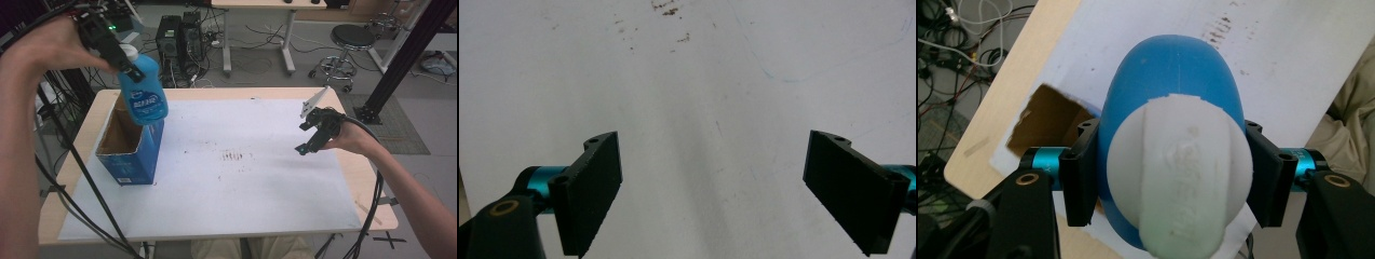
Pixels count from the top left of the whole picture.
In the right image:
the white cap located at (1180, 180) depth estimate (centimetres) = 5
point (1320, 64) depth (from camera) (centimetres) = 42
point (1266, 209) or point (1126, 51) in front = point (1266, 209)
